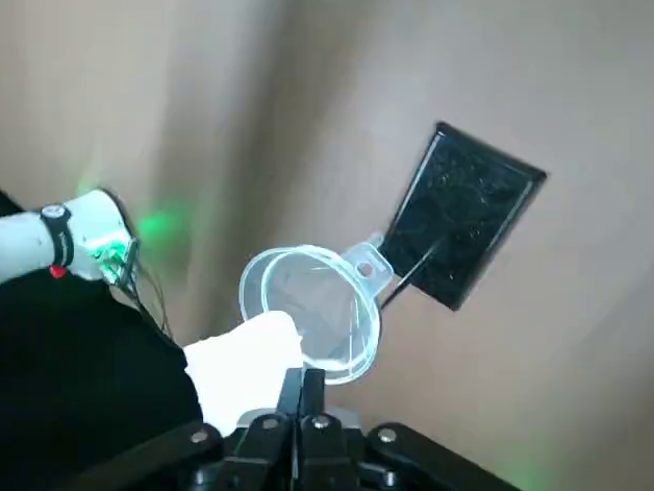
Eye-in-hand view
Prompt: Which one is more in the foreground, the white folded filter paper at pixel <245, 360> or the funnel at pixel <310, 310>?
Response: The white folded filter paper.

Prompt: Range to point <433, 330> in inches? No need to be exact. Spell it out.
Response: Twenty-two inches.

Prompt: Say which is more distant from the camera: point <311, 374> or point <534, 325>.
Response: Point <534, 325>.

Prompt: Does the gap between the lens and point <303, 330> exceed 8 inches?
Response: Yes.

